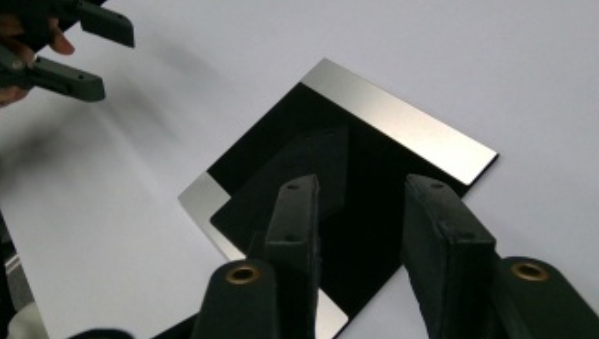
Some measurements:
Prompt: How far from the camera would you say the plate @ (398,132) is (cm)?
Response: Estimated at 26.2 cm.

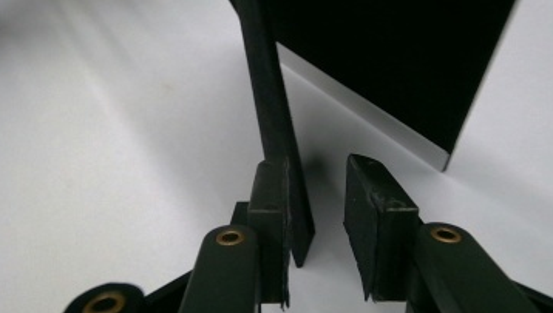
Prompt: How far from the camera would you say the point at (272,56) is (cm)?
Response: Estimated at 12.1 cm.

